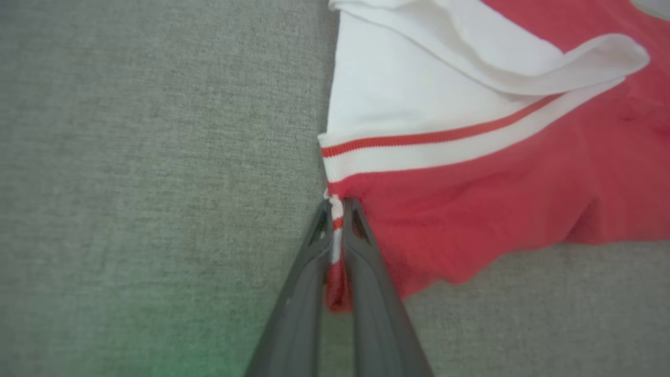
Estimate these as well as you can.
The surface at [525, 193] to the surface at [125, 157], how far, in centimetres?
approx. 16.5cm
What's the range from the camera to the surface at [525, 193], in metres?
approx. 0.114m
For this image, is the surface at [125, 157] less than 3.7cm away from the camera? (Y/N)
N
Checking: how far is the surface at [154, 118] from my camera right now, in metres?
approx. 0.094m
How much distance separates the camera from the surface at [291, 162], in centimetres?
approx. 10.2cm
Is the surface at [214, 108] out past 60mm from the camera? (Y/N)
Y
